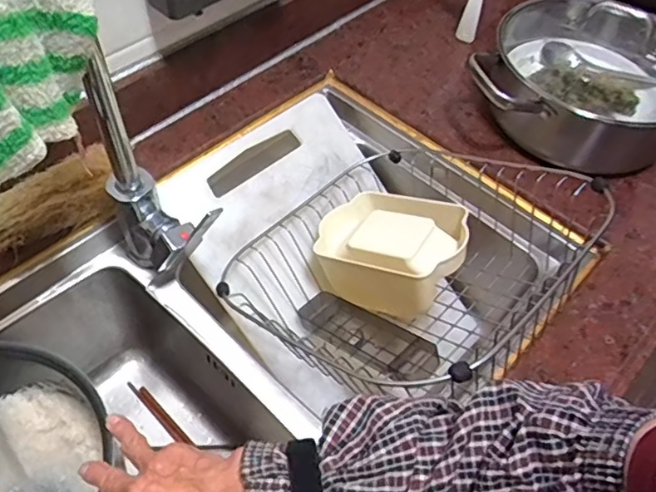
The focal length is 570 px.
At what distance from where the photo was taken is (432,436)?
0.36 metres

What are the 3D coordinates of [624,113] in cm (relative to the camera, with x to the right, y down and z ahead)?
(38.3, -17.1, 74.8)

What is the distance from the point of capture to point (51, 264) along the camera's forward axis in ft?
2.07

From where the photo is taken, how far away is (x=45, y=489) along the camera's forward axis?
0.52 m

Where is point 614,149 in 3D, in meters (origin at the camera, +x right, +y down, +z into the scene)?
(0.324, -0.110, 0.655)

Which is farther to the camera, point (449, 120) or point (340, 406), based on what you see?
point (449, 120)

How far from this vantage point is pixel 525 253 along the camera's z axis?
2.238ft

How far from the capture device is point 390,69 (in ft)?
2.71

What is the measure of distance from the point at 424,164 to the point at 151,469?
49.4 cm

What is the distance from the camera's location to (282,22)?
79.4 centimetres

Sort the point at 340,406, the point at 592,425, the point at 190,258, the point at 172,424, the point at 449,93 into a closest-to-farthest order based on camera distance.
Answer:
the point at 592,425 < the point at 340,406 < the point at 190,258 < the point at 172,424 < the point at 449,93

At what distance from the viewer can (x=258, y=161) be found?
71.8 centimetres

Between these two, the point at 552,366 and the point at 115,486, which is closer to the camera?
the point at 115,486

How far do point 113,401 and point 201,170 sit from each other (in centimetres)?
32.9

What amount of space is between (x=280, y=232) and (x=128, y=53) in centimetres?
26.8

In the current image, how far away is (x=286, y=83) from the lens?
2.595 ft

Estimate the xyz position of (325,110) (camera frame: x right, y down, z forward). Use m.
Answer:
(-0.004, -0.182, 0.772)

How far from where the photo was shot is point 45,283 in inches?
24.90

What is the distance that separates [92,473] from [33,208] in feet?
0.94

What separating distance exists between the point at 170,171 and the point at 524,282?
428mm

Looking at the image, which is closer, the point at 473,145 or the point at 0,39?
the point at 0,39

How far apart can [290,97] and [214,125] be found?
0.11m

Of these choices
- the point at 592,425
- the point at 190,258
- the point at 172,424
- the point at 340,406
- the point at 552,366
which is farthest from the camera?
the point at 172,424
